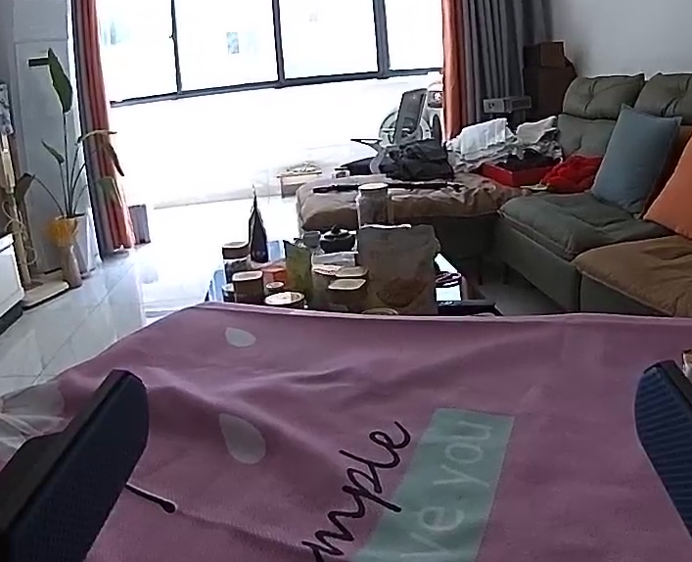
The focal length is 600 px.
the spot at (311, 395) camera range	0.4 metres
the spot at (572, 176) camera distance	2.4 metres
closest to lens, the spot at (509, 251) or the spot at (453, 66)	The spot at (509, 251)
less depth (the spot at (1, 372) vs the pink cloth-covered table at pixel (484, 509))	The pink cloth-covered table at pixel (484, 509)
distance between the spot at (345, 193) and the spot at (572, 176)	1.0 metres
the spot at (345, 193) z-depth	2.7 metres
